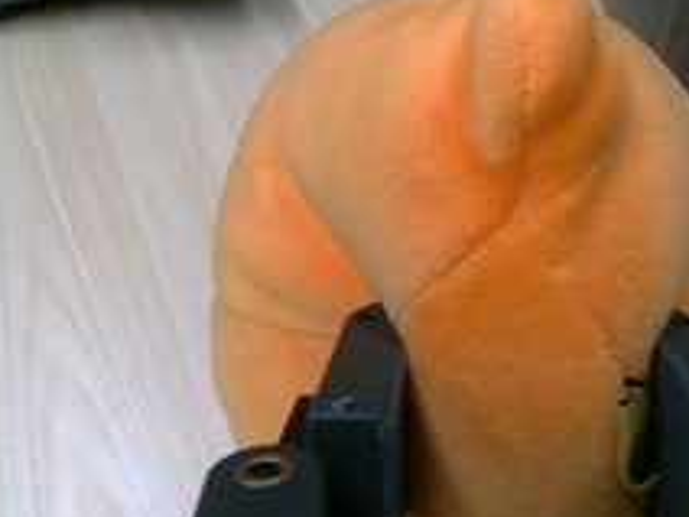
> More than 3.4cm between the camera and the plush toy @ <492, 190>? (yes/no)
Yes.
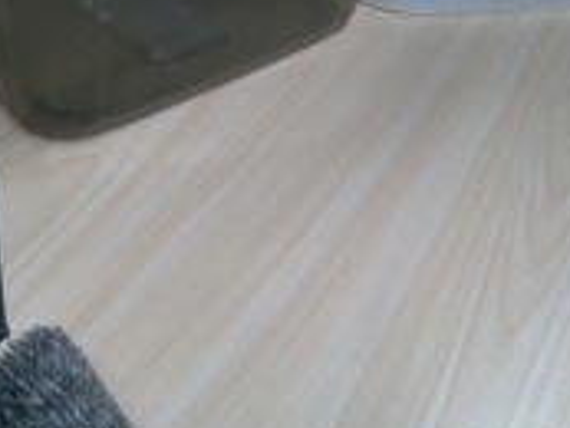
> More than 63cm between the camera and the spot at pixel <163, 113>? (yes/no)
No.
